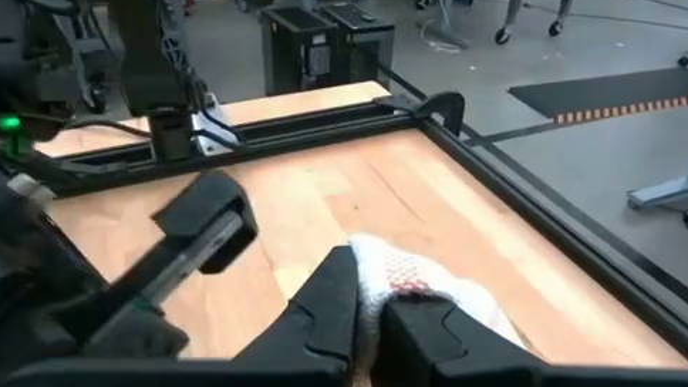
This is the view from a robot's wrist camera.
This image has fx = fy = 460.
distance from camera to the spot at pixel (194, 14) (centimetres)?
402.7 centimetres
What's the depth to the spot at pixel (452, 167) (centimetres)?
63.6 centimetres
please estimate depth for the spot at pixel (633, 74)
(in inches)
122.5 inches
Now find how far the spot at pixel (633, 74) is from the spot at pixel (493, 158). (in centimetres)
161.0 centimetres
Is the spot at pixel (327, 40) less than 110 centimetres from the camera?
no
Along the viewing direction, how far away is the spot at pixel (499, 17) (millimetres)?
4030 millimetres
